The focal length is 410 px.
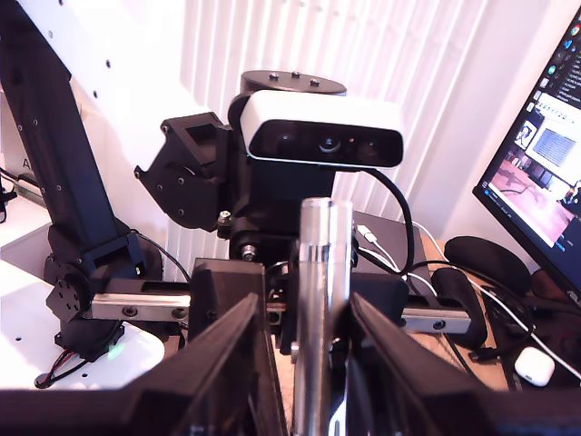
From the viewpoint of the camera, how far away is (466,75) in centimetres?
84.6

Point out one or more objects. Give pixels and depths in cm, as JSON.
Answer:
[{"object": "laser pointer", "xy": [322, 291], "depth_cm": 11.0}]

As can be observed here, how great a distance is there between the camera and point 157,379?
8.0 centimetres

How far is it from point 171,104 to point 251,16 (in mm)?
670

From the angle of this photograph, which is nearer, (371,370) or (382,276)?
(371,370)

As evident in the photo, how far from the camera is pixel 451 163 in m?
0.939

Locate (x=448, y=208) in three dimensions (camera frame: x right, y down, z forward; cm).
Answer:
(36.6, -2.3, 98.8)

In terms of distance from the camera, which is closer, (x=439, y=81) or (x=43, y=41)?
(x=43, y=41)

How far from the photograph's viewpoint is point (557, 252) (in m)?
0.650

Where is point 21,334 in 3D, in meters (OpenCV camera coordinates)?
(-0.317, 0.135, 0.478)

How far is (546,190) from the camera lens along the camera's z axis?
2.285ft

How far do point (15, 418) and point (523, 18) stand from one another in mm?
952

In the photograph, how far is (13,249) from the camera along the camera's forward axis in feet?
2.034

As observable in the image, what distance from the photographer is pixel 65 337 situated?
460mm

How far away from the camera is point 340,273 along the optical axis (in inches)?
4.41

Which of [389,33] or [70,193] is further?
[389,33]

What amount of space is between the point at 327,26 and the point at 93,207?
64.1 centimetres

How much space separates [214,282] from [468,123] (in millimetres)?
867
